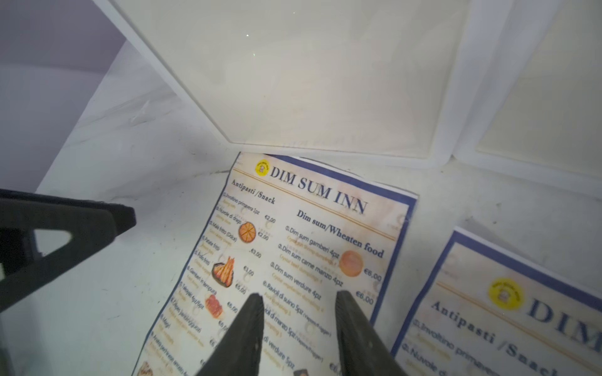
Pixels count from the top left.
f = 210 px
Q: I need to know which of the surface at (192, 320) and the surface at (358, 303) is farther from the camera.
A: The surface at (192, 320)
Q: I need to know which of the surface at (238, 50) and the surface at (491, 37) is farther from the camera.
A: The surface at (238, 50)
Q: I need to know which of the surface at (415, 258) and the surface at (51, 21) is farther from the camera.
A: The surface at (51, 21)
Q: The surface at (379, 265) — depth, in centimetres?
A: 12.1 cm
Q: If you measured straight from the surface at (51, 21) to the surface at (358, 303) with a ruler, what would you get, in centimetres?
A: 57.5 cm
